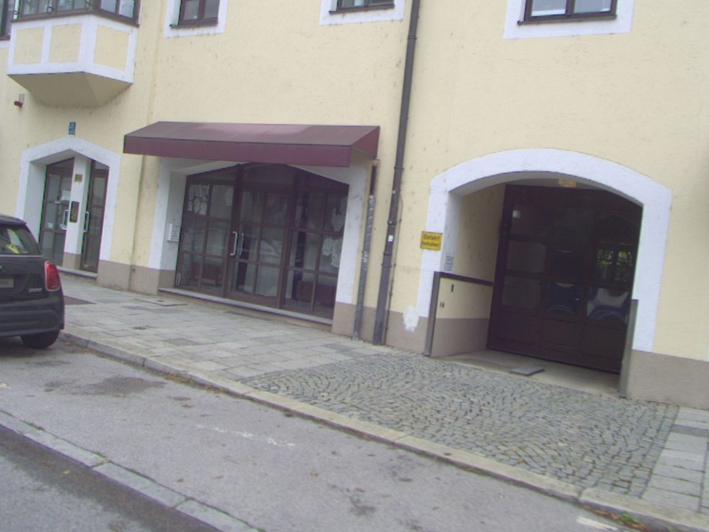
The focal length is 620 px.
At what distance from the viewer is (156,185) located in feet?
39.9

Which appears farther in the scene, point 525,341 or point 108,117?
point 108,117

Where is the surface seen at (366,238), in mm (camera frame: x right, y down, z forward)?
(183, -417, 9793)

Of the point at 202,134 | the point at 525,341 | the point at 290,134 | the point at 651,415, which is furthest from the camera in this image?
the point at 525,341

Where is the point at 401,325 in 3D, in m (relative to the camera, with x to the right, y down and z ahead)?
(0.72, 0.87, 9.45)

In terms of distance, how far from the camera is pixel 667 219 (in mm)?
7758

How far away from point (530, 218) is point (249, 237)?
20.5 ft

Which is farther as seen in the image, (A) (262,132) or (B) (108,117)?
(B) (108,117)

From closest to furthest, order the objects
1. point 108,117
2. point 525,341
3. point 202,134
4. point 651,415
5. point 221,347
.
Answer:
point 651,415 < point 221,347 < point 202,134 < point 525,341 < point 108,117

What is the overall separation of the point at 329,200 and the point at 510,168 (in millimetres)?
3447

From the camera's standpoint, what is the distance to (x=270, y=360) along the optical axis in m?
7.54

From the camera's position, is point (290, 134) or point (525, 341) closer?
point (290, 134)

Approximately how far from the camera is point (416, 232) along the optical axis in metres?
9.42

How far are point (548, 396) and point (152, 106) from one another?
9.09 metres

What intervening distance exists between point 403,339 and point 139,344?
3.89 metres

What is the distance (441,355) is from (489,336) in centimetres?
263

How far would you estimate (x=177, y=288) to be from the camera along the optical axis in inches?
483

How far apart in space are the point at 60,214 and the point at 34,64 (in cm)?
315

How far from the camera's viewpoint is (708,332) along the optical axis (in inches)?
296

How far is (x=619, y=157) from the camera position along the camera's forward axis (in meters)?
8.04

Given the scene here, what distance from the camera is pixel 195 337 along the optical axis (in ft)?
27.1

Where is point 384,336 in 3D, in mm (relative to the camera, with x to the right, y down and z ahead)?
(457, 1036, 9464)

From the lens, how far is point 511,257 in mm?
12600
